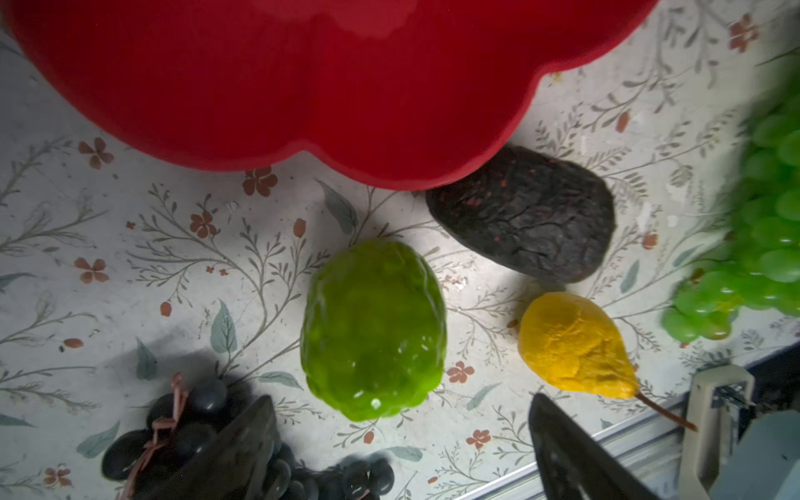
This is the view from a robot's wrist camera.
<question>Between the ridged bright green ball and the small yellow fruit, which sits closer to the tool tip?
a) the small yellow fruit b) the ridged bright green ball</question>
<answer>b</answer>
